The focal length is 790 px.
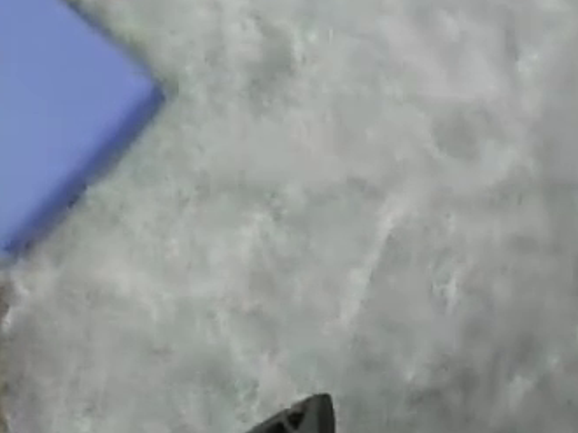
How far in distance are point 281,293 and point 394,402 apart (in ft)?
0.104

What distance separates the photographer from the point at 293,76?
0.568 feet

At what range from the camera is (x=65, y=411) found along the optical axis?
155 mm

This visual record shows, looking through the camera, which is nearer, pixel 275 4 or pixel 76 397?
pixel 76 397

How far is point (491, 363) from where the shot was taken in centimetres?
15.8

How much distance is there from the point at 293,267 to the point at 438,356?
35mm

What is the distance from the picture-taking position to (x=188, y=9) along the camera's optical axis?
17.7cm

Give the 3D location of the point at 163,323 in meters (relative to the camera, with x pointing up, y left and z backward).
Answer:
(-0.021, 0.025, -0.159)

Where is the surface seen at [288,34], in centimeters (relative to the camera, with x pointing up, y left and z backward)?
(3.9, 0.0, -17.6)

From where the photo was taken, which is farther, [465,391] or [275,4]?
[275,4]

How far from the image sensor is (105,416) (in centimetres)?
15.5

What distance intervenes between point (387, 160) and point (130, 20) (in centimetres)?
6.2

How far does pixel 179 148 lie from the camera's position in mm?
169

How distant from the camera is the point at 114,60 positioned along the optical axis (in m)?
0.165

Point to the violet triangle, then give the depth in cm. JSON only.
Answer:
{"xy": [51, 93], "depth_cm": 16.4}

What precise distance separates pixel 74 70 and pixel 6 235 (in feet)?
0.115

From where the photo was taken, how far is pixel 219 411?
155 millimetres
